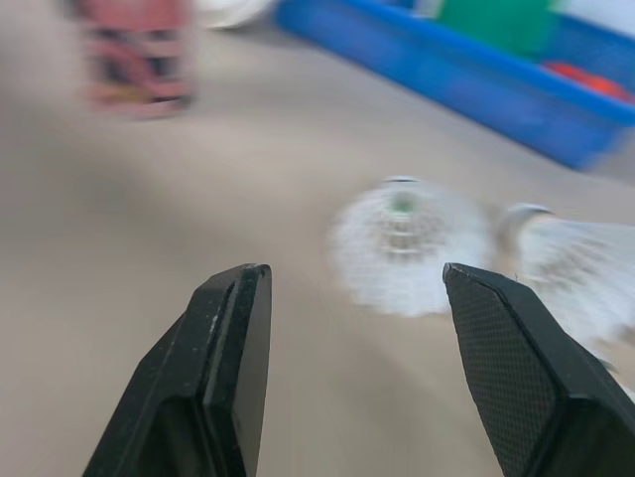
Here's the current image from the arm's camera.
Q1. Can you tell how far pixel 603,370 is from the camera?
A1. 6.0 centimetres

Q2. Can you tell how far pixel 519,358 is from the camera?
A2. 6.6 centimetres

Q3. Can you tell how far pixel 571,264 is from the camera?
A3. 17.5 centimetres

Q4. Can you tell how far pixel 501,433 is from the camera?
A4. 7.1 centimetres

Q5. Can you tell how far pixel 501,459 is from the camera?
A5. 7.1 centimetres

Q6. Can you tell how far pixel 206,364 is from the camera?
A6. 6.0 centimetres

Q7. For the log: distance between pixel 501,459 and pixel 603,370?
A7. 2.5 centimetres

